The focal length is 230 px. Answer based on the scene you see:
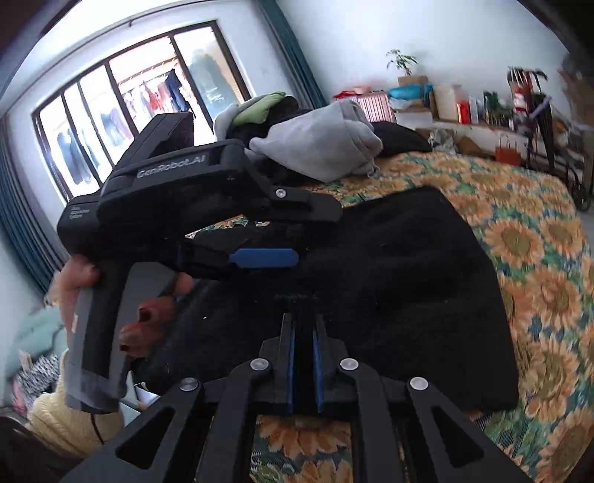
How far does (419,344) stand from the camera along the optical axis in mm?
113

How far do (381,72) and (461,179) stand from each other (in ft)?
7.960

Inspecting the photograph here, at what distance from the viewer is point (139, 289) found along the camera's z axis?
0.111m

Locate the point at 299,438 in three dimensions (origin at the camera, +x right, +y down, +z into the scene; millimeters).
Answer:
(0, 121, 120)

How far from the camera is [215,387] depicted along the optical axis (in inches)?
2.64

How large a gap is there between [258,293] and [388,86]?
8.759 ft

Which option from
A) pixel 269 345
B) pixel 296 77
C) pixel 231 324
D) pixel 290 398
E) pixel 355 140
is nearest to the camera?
pixel 290 398

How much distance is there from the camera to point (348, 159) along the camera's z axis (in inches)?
14.75

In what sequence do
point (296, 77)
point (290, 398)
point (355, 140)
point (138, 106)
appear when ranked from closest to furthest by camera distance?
point (290, 398)
point (355, 140)
point (138, 106)
point (296, 77)

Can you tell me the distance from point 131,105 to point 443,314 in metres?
2.725

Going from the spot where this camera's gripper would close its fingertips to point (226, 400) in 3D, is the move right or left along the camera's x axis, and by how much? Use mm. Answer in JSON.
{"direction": "left", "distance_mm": 23}

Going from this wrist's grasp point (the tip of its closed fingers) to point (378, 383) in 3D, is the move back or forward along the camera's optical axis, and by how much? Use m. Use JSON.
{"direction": "back", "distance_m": 0.064}

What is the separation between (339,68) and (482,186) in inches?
109.68

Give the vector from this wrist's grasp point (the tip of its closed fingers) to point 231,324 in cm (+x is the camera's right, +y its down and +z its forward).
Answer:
(-5.3, 1.3, 3.5)

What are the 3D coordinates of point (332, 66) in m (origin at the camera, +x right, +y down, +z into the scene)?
(0.410, -2.347, 2.018)

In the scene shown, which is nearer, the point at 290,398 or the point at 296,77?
the point at 290,398

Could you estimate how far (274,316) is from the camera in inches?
6.20

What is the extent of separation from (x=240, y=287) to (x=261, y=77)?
2.852 metres

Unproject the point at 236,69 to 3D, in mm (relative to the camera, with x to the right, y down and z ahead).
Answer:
(-719, -2186, 1882)

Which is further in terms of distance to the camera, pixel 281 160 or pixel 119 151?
pixel 119 151

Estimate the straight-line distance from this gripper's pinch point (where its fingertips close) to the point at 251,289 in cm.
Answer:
7.1

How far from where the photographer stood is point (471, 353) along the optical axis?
9.7 centimetres

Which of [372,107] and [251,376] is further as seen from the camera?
[372,107]

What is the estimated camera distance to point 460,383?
9.1 cm

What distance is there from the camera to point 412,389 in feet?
0.199

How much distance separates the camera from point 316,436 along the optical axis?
0.390 ft

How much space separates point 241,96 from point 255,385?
113.73 inches
